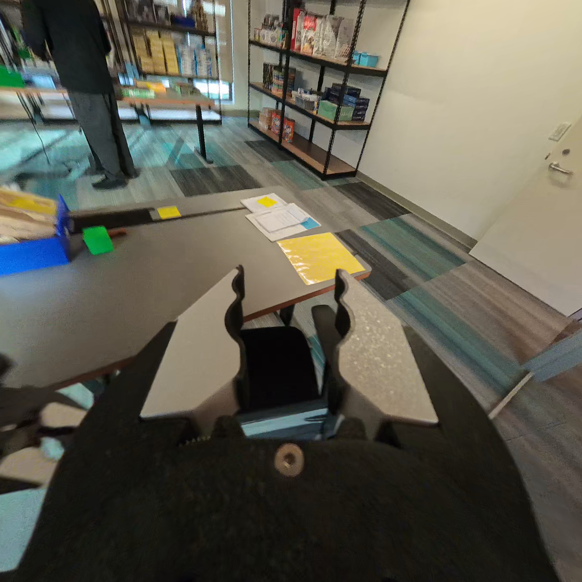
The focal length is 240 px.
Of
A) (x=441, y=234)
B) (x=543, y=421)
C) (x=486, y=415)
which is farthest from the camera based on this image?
(x=441, y=234)

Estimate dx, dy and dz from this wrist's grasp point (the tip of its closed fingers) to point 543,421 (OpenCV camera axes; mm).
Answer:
(1463, 769, 1259)

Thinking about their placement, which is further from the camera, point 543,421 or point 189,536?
point 543,421

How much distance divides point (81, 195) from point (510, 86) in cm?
393.1

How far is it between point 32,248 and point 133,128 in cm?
429.1

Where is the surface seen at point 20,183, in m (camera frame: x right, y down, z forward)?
(-2.619, -1.039, 2.361)

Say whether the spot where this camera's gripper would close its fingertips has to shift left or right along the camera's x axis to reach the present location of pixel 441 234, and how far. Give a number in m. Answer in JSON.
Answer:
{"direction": "right", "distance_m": 1.701}

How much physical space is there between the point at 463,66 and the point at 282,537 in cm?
341.5

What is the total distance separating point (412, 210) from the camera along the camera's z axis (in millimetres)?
3040

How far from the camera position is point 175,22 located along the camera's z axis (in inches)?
141.15

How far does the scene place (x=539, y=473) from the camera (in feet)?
4.019

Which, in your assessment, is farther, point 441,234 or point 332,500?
point 441,234

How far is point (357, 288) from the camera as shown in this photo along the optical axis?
4.41 inches

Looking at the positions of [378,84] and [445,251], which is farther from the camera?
[378,84]

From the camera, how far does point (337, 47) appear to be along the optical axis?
9.652 feet

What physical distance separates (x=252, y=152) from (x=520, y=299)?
3816mm

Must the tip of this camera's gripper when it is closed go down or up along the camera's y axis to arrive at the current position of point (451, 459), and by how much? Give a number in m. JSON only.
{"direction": "down", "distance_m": 0.052}

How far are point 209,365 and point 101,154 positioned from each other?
10.259 feet

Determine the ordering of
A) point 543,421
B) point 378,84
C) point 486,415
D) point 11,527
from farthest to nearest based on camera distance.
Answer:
point 378,84
point 543,421
point 11,527
point 486,415

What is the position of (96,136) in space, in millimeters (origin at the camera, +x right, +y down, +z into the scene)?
(-1760, -1396, 2207)

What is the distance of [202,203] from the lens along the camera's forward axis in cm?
113.7

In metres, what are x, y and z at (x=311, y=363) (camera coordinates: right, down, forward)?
(0.078, 0.280, 0.943)

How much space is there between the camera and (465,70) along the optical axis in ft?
7.320

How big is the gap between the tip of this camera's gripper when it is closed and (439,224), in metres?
3.259

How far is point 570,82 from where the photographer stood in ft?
5.791

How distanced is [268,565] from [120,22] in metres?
5.457

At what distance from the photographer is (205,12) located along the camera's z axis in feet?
12.354
